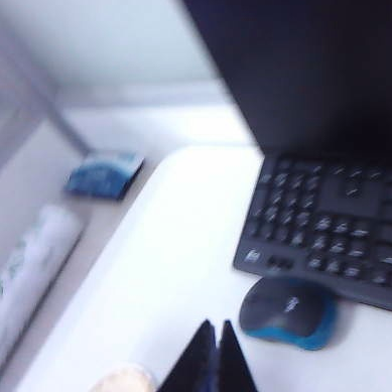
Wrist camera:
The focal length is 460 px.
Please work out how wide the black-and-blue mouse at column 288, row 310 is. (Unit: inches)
2.2 inches.

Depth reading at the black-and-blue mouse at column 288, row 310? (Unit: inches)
16.0 inches.

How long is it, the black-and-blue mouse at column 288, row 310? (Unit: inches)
3.5 inches.

